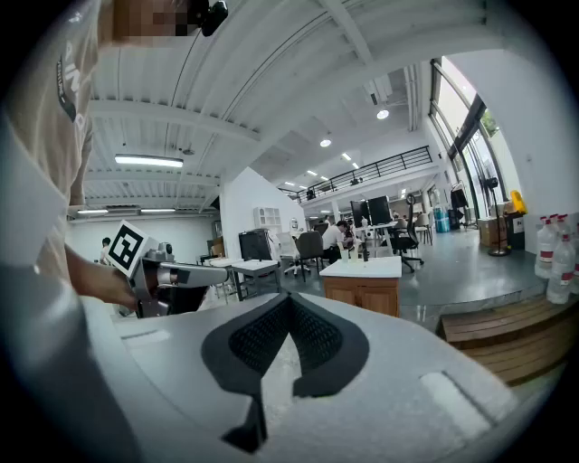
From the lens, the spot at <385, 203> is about 1984 mm away.
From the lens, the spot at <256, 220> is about 4219 mm away.
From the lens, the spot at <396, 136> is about 4539 mm away.
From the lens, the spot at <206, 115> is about 1322 mm away.
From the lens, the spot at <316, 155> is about 6982 mm away.
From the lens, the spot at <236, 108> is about 1386 mm away.
